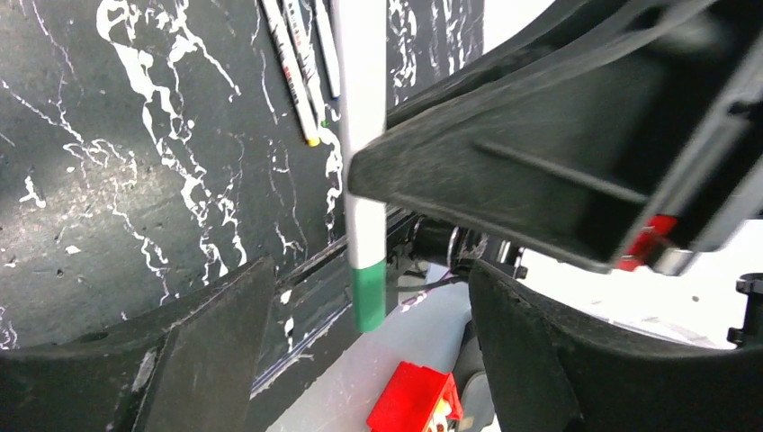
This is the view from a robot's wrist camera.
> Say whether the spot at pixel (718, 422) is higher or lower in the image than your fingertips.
lower
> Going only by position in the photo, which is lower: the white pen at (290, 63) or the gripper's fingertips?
the gripper's fingertips
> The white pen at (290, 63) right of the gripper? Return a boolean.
false
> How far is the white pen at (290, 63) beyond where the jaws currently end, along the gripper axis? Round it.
8 in
